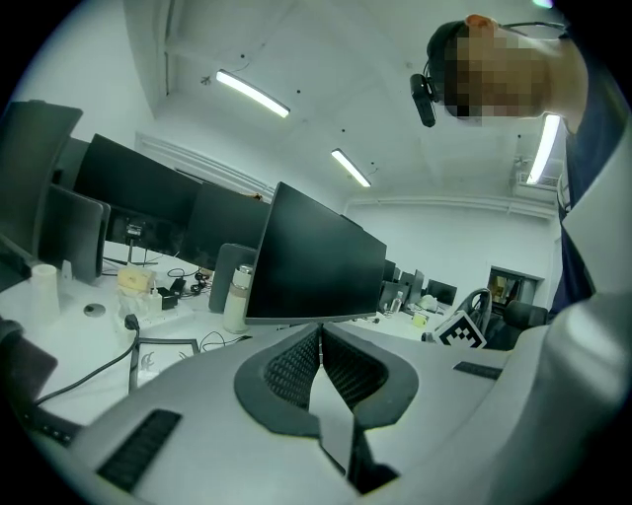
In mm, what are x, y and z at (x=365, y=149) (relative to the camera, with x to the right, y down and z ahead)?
(1028, -2156, 2688)

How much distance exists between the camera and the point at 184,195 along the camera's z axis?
0.519 meters

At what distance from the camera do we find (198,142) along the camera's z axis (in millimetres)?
1953

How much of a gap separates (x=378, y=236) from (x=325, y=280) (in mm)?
3601

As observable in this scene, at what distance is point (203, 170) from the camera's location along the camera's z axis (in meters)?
2.231

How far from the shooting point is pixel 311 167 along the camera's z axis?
3.548m

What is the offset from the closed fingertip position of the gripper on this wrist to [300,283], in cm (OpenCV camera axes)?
(-4.7, 2.3, 24.5)

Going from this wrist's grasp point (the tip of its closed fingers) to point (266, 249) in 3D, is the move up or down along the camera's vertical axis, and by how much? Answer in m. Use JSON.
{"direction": "up", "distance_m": 0.059}

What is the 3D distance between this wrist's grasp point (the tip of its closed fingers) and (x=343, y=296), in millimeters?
361

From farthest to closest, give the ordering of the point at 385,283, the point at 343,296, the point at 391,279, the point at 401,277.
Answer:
1. the point at 401,277
2. the point at 391,279
3. the point at 385,283
4. the point at 343,296

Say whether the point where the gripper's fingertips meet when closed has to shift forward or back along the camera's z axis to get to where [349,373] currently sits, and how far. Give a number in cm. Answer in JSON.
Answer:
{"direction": "back", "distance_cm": 3.8}

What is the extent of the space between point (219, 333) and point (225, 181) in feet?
10.339

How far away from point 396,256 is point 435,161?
220.7cm

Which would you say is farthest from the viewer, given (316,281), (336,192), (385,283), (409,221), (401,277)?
(336,192)

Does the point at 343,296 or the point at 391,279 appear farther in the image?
the point at 391,279

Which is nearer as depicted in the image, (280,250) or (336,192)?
(280,250)

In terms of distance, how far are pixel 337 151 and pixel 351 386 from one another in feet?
9.574

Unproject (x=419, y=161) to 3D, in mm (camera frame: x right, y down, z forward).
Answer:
(2076, -1846, 2404)

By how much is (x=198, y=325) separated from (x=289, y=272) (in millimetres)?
327

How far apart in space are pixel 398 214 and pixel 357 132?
83.17 inches

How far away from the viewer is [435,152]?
1.997m

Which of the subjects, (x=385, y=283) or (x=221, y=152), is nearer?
(x=385, y=283)

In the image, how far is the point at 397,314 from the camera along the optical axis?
46.59 inches

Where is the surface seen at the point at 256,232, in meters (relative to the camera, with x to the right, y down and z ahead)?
(-0.267, -0.087, 0.629)

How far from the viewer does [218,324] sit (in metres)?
0.395

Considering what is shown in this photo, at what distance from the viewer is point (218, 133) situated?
2120 millimetres

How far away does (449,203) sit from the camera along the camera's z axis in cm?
242.0
